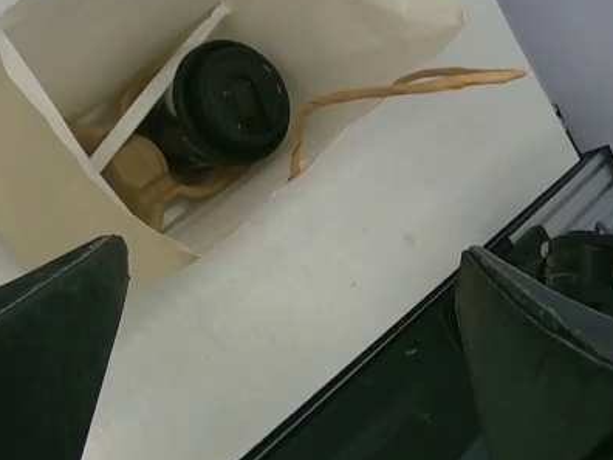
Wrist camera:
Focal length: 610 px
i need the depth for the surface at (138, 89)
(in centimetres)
45.5 cm.
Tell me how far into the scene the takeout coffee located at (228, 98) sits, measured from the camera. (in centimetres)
41.1 cm.
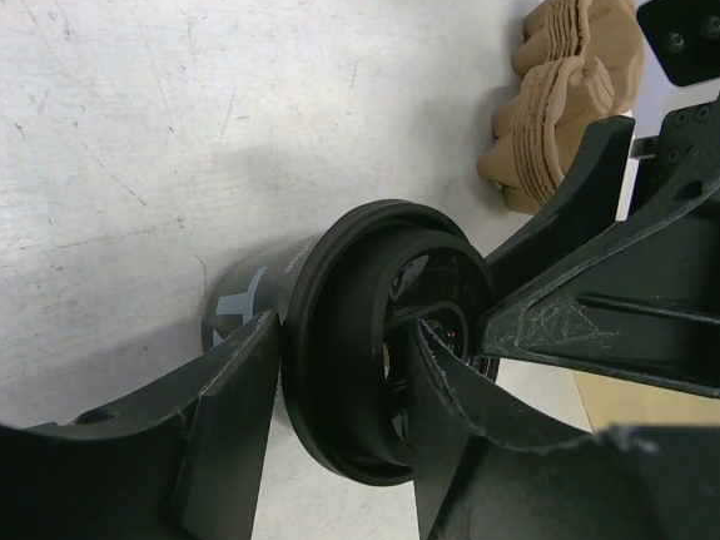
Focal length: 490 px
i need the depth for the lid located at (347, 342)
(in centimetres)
13.1 cm.
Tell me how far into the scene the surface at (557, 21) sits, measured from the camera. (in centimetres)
34.1 cm.
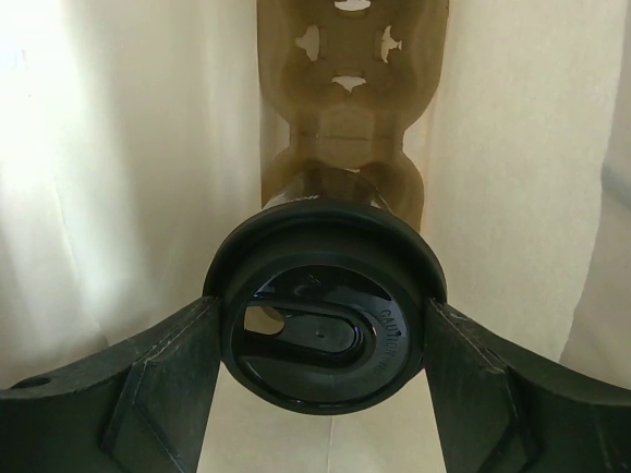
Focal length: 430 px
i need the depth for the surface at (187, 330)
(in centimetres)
10.3 cm.
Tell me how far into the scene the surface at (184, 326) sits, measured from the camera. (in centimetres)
10.5 cm.
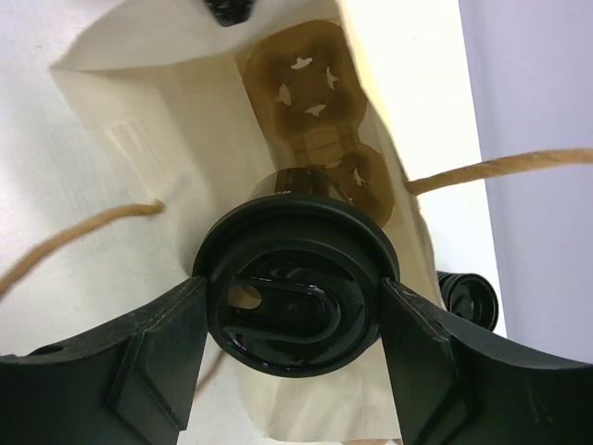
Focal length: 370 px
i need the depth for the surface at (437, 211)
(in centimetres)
57.4 cm.
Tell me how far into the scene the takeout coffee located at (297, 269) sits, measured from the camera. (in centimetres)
13.5 cm.
